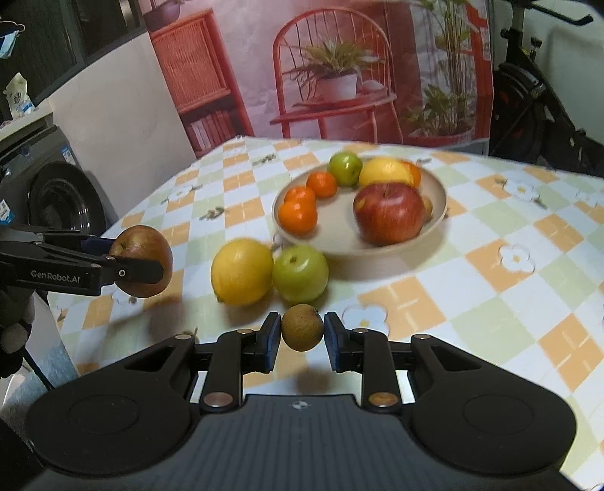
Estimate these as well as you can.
Estimate the camera's range to the point at (121, 135). A rough figure will do.
1021 mm
Which of the point at (537, 218) and the small brown round fruit at (302, 327) is the camera farther from?
the point at (537, 218)
Seen from the camera, which is farther off, the lemon at (242, 271) or the point at (398, 399)?
the lemon at (242, 271)
